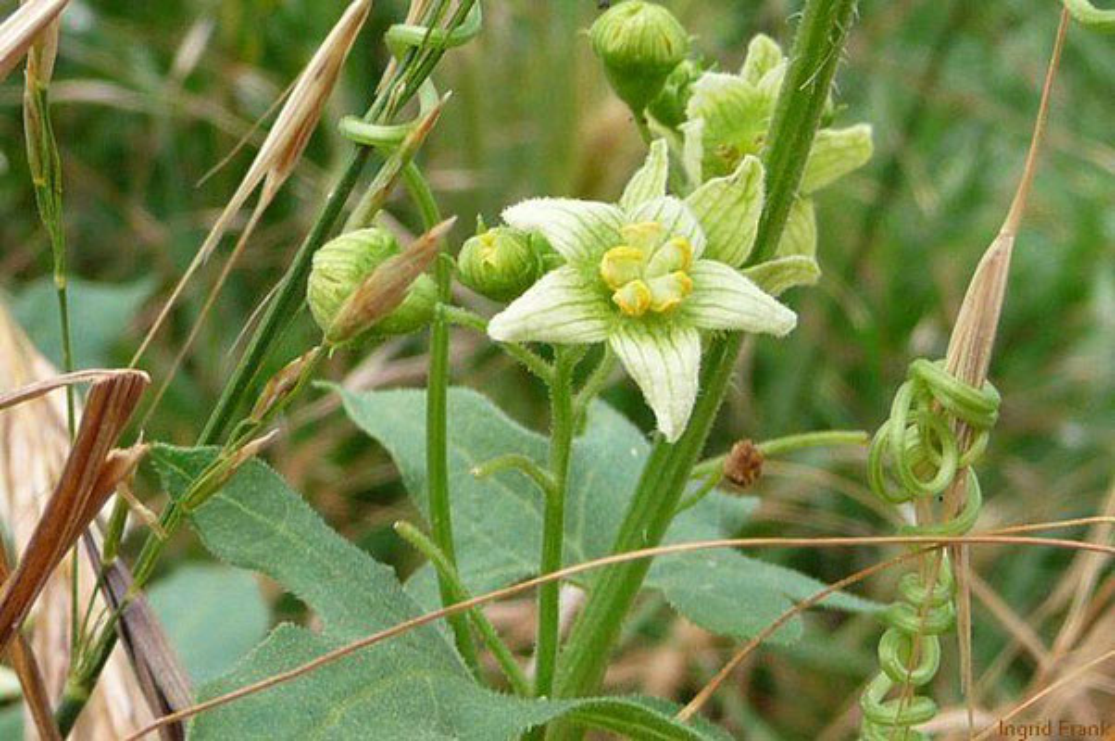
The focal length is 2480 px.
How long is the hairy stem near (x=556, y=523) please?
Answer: 19 millimetres.
